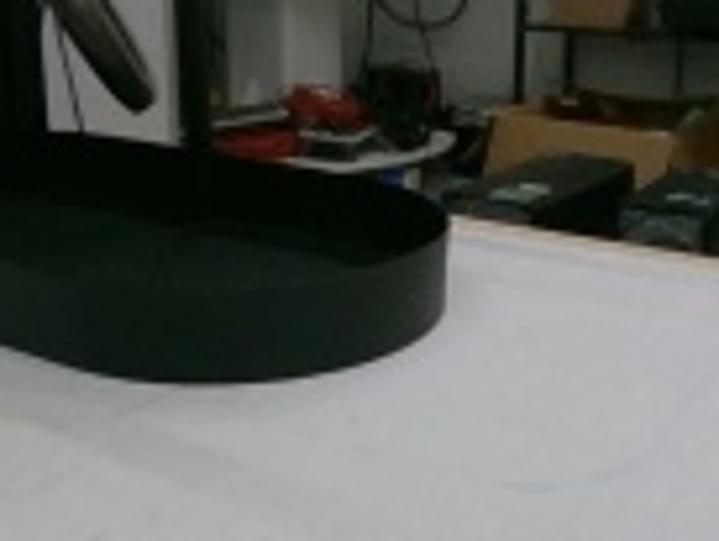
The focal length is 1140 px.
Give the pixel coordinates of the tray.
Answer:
[128, 275]

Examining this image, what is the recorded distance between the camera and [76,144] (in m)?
0.543

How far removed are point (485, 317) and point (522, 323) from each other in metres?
0.013

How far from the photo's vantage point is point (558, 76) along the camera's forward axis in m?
3.330

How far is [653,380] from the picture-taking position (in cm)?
33.7

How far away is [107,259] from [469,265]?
0.143 m

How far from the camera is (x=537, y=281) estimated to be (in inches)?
16.82

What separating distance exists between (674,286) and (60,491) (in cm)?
24.3

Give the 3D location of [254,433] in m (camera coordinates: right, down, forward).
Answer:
(-0.028, 0.044, 0.305)

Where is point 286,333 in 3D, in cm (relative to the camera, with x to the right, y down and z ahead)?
(-2.1, 1.8, 33.4)

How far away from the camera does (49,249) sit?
468 mm

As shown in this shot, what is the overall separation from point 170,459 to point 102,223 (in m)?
0.238

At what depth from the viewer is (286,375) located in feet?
1.111

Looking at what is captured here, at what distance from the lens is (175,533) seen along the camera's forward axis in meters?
0.257

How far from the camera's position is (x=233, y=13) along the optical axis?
301.7 centimetres
